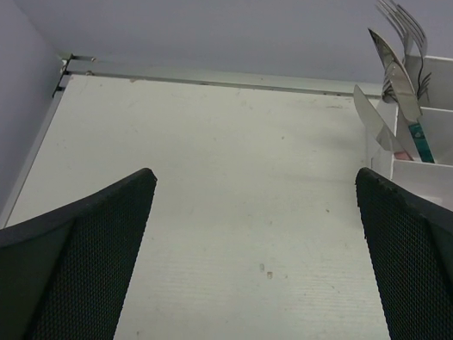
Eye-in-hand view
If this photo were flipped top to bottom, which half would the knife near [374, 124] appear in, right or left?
right
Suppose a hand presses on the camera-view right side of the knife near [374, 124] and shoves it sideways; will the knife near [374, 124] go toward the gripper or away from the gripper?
toward the gripper
